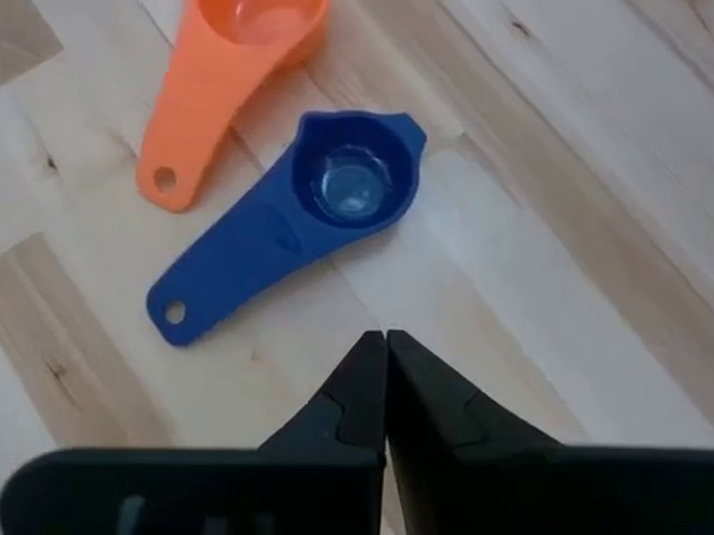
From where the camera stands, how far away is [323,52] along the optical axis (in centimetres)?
23.1

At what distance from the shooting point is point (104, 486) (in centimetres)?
3.3

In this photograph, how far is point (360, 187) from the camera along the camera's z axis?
21.3 cm

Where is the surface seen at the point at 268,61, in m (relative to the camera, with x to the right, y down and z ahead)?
(-0.036, -0.082, 0.193)

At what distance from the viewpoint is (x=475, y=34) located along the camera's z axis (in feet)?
0.778

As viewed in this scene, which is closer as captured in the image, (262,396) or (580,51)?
(262,396)

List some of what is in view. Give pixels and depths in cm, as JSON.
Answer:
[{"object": "dark blue cup", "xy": [301, 216], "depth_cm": 19.0}]

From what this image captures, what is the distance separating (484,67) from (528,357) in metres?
0.137

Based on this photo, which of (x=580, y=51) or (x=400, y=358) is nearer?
(x=400, y=358)

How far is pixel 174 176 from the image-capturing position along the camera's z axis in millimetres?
208

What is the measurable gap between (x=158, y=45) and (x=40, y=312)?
134mm

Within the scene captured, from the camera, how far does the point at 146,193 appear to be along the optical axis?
0.207 m

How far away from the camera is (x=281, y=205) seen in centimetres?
19.1

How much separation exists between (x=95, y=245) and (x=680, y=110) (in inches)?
10.84

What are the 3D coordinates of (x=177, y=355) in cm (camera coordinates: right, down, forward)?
(-7.4, 3.6, 19.6)

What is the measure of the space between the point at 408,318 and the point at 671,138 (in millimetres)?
152

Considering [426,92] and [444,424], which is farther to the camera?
[426,92]

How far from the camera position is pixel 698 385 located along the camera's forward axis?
20.5cm
